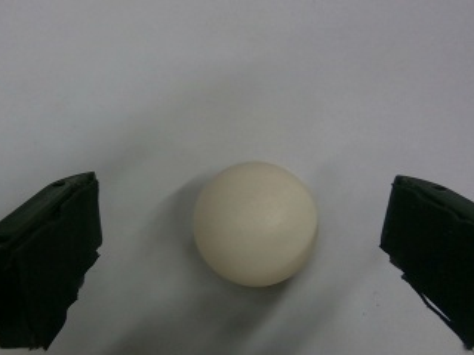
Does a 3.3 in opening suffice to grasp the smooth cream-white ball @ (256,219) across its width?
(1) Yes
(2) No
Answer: 1
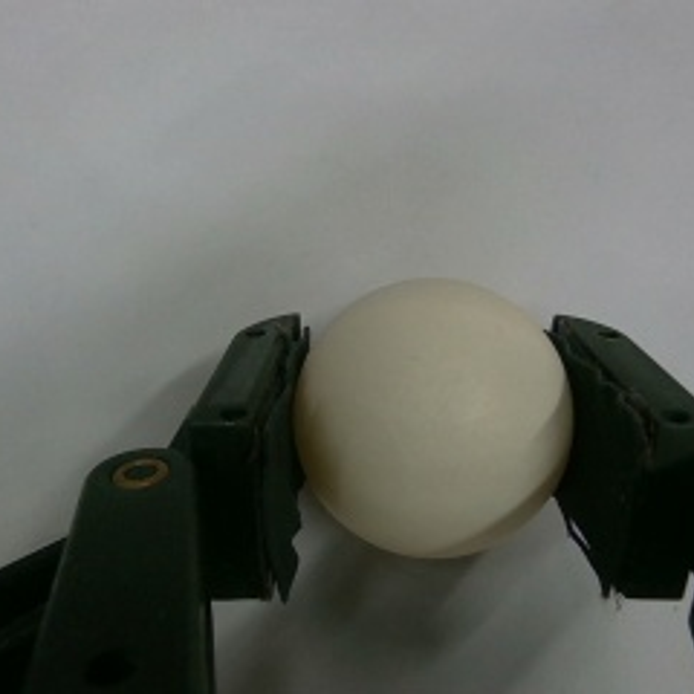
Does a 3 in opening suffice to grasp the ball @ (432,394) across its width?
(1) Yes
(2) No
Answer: 1
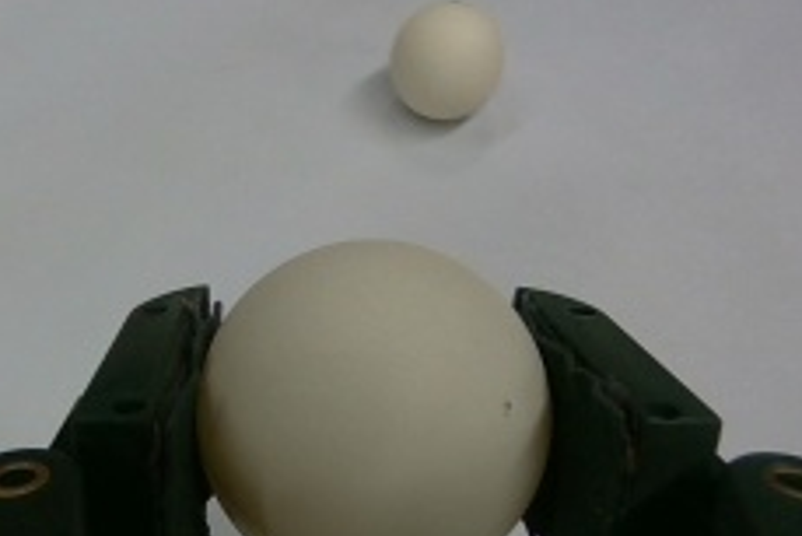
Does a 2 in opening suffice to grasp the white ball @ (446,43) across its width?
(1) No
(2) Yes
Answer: 2
